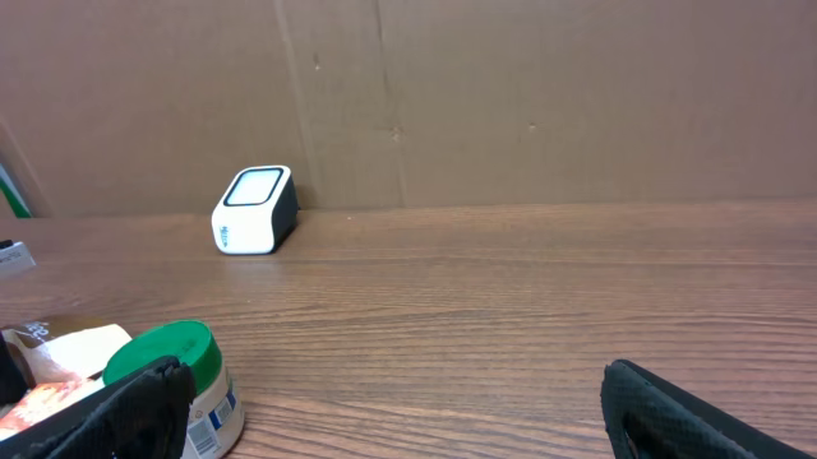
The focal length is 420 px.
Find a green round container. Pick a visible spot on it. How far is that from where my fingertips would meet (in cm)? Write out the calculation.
Where the fingertips would meet: at (403, 379), depth: about 9.5 cm
Green round container: at (183, 338), depth: about 27.7 cm
Forward = object depth - fingertip depth = 27.7 - 9.5 = 18.2 cm
Right of the fingertips: about -14.9 cm
Down from the fingertips: about 4.0 cm
Straight-line distance = sqrt(forward^2 + right^2 + down^2) = sqrt(18.2^2 + (-14.9)^2 + 4.0^2) = 23.9 cm
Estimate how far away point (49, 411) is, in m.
0.307
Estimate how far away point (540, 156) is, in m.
0.580
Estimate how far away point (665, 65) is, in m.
0.499
